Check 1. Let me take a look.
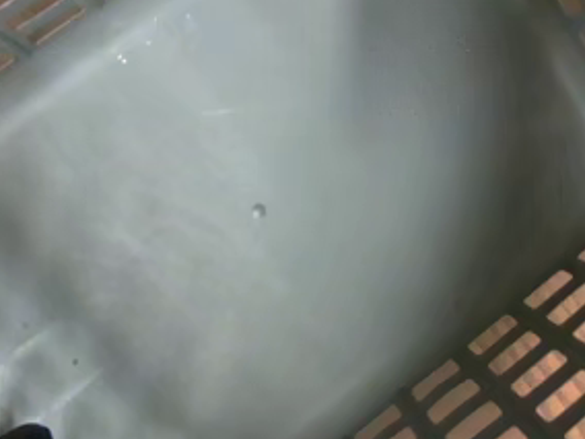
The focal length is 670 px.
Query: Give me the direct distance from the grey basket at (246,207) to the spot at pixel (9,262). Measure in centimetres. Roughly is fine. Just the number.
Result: 12
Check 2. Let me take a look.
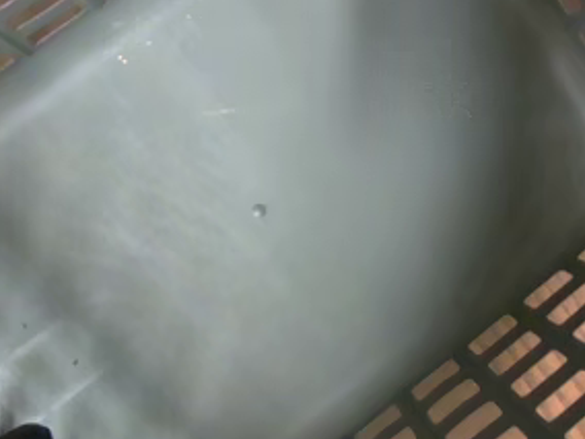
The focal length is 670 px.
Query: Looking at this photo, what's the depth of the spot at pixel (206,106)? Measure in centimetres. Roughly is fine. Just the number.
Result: 34
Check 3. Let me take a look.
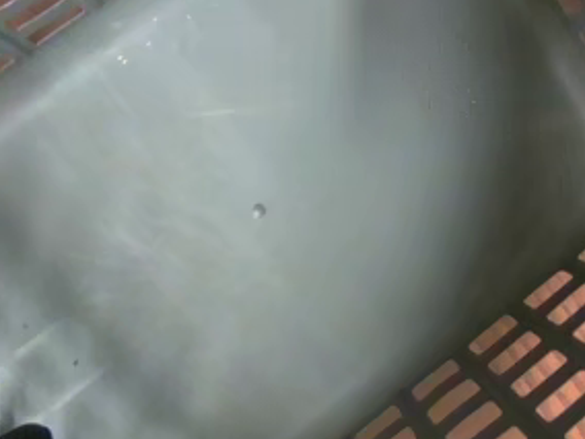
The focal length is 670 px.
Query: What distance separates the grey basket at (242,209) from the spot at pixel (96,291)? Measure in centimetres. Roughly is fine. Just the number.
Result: 8
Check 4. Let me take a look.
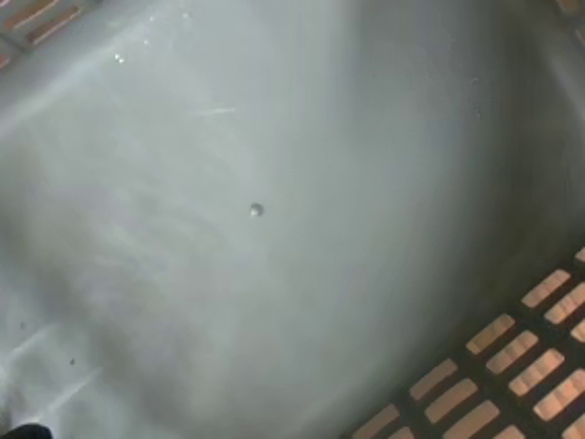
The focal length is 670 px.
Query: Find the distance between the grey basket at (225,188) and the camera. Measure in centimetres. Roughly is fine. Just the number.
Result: 31
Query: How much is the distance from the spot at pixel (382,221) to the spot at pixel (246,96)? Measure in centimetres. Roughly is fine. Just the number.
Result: 8
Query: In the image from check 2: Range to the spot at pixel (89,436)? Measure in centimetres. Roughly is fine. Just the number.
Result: 35
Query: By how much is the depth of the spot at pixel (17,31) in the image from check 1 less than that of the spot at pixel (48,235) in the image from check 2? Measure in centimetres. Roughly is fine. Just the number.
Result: 5
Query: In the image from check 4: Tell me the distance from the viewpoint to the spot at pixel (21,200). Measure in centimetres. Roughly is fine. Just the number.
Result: 30
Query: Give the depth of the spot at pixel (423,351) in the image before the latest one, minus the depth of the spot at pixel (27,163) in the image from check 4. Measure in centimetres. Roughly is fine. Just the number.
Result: 5
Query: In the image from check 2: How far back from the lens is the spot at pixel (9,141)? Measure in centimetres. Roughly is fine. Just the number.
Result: 33
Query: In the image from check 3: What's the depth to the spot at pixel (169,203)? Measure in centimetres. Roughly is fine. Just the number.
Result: 34
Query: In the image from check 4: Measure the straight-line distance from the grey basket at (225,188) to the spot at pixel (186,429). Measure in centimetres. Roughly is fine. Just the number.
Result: 11
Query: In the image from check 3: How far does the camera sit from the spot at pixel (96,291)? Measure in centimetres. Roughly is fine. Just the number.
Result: 34
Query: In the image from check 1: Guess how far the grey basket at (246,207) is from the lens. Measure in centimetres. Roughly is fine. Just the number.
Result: 34
